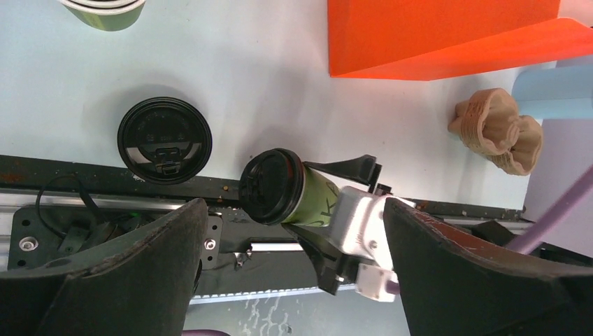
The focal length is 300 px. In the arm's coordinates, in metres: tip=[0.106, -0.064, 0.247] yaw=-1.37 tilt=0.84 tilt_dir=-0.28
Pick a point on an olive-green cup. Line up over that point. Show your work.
Olive-green cup: at (287, 194)
Spot straight below the gripper: (207, 158)
Offset right in the picture ~ 0.066 m
Offset up in the picture ~ -0.034 m
Picture right, in the arm's axes = (cos(yaw), sin(yaw)) = (cos(-1.37), sin(-1.37)) = (0.199, -0.980)
Picture up, in the arm's axes = (-sin(yaw), cos(yaw)) = (0.980, 0.199)
Move = offset right * picture right + offset up * picture up = 0.066 * (0.199, -0.980) + (-0.034) * (0.980, 0.199) = (-0.020, -0.071) m
New position = tip + move = (0.106, -0.064) + (-0.020, -0.071) = (0.086, -0.135) m
Length of the move = sqrt((-0.020)**2 + (-0.071)**2) = 0.074 m
Lined up already (within 0.02 m)? 0.074 >= 0.02, so no
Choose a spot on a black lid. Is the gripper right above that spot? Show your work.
Black lid: at (163, 133)
Spot straight below the gripper: (207, 158)
Offset right in the picture ~ -0.043 m
Offset up in the picture ~ 0.029 m
Picture right, in the arm's axes = (cos(yaw), sin(yaw)) = (cos(-1.37), sin(-1.37)) = (0.199, -0.980)
Picture up, in the arm's axes = (-sin(yaw), cos(yaw)) = (0.980, 0.199)
Move = offset right * picture right + offset up * picture up = -0.043 * (0.199, -0.980) + 0.029 * (0.980, 0.199) = (0.020, 0.048) m
New position = tip + move = (0.106, -0.064) + (0.020, 0.048) = (0.126, -0.016) m
Length of the move = sqrt(0.020**2 + 0.048**2) = 0.052 m
Lined up (within 0.02 m)? 0.052 >= 0.02, so no
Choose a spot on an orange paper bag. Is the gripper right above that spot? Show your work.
Orange paper bag: at (421, 40)
Spot straight below the gripper: (207, 158)
Offset right in the picture ~ 0.180 m
Offset up in the picture ~ 0.117 m
Picture right, in the arm's axes = (cos(yaw), sin(yaw)) = (cos(-1.37), sin(-1.37)) = (0.199, -0.980)
Picture up, in the arm's axes = (-sin(yaw), cos(yaw)) = (0.980, 0.199)
Move = offset right * picture right + offset up * picture up = 0.180 * (0.199, -0.980) + 0.117 * (0.980, 0.199) = (0.150, -0.153) m
New position = tip + move = (0.106, -0.064) + (0.150, -0.153) = (0.256, -0.217) m
Length of the move = sqrt(0.150**2 + (-0.153)**2) = 0.214 m
Lined up (within 0.02 m)? 0.214 >= 0.02, so no
